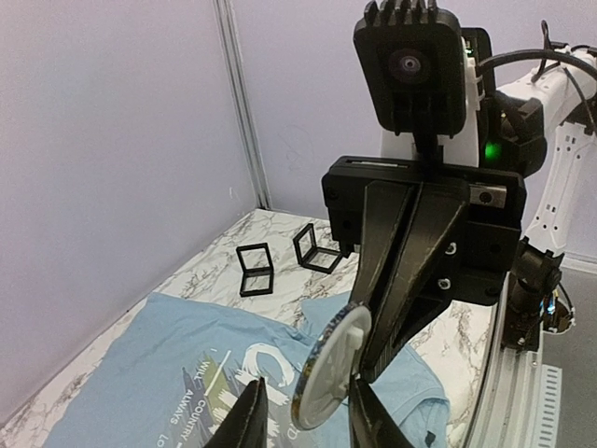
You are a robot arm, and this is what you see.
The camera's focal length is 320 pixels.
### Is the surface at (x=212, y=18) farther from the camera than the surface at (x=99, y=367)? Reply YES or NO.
YES

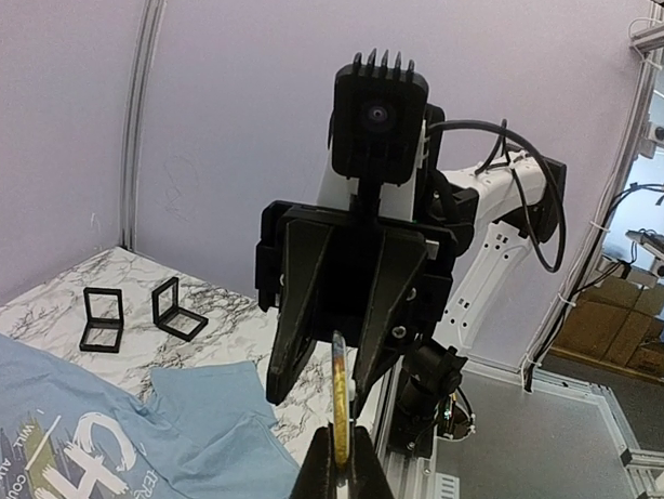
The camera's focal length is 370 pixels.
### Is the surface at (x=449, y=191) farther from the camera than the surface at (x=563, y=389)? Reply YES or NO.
NO

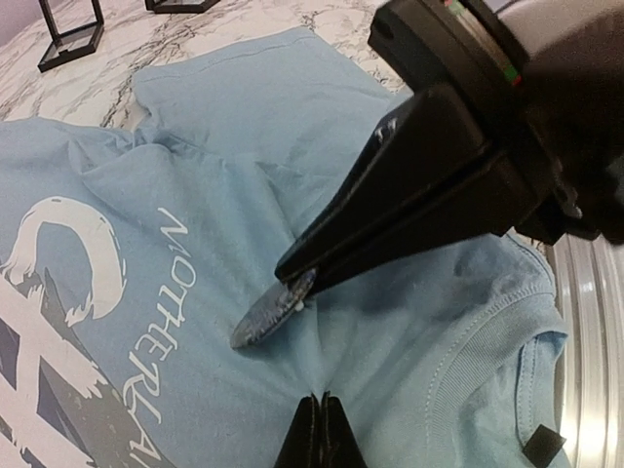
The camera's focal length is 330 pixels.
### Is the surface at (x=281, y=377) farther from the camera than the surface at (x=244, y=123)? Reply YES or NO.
NO

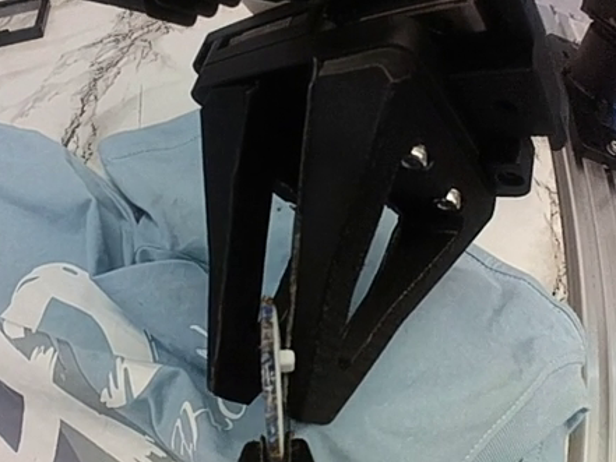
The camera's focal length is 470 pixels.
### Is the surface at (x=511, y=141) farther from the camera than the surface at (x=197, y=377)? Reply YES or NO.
NO

